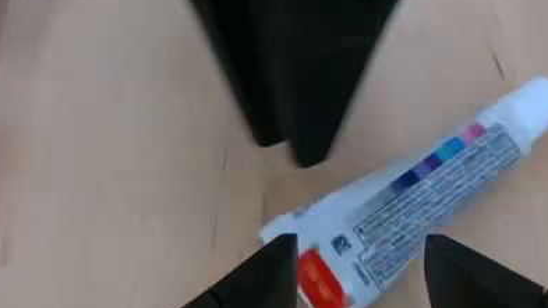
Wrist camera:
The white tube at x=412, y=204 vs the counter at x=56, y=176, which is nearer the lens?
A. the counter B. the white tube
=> B
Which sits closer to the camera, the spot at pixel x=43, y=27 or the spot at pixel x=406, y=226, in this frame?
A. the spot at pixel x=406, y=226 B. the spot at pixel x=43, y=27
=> A
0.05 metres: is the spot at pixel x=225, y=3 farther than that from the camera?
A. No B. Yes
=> B
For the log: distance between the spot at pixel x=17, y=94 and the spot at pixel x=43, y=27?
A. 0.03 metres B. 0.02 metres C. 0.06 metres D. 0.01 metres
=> A
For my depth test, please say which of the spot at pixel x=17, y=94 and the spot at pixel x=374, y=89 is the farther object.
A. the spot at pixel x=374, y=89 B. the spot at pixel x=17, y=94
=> B
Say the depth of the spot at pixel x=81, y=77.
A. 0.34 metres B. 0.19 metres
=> B
